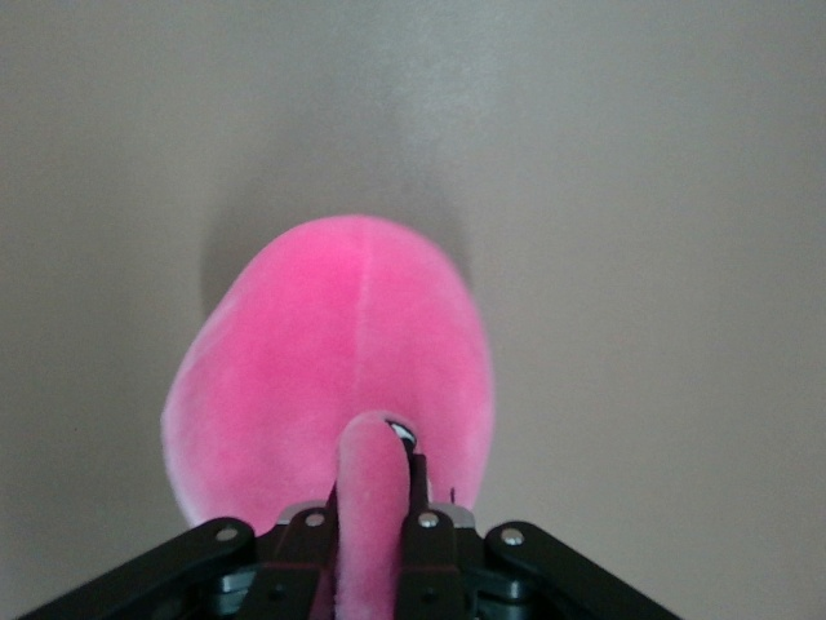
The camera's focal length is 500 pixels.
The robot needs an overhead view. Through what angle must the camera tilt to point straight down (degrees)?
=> 16
